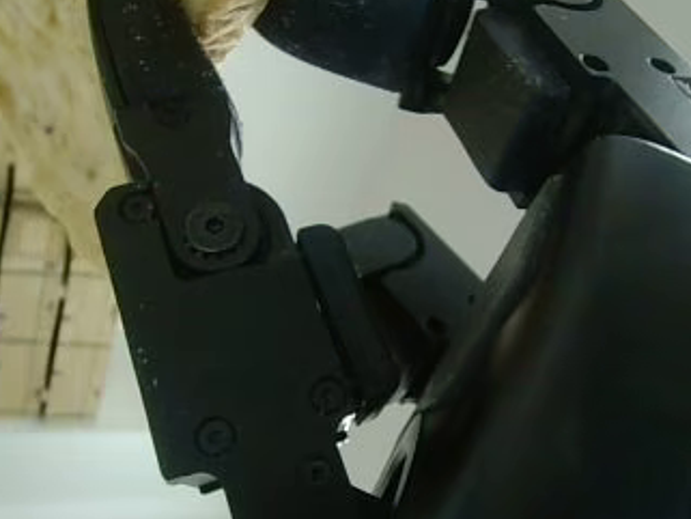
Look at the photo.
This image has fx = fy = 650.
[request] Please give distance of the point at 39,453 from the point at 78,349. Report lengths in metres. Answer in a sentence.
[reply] It's about 0.69 m.
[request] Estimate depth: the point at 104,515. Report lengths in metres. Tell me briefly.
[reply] Looks like 3.93 m.
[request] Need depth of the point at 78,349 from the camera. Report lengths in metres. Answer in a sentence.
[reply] The point at 78,349 sits about 3.42 m away.
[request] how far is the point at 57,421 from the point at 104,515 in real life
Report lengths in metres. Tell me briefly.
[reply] Straight line: 0.76 m.
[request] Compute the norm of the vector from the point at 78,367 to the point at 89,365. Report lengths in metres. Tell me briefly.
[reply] approx 0.05 m
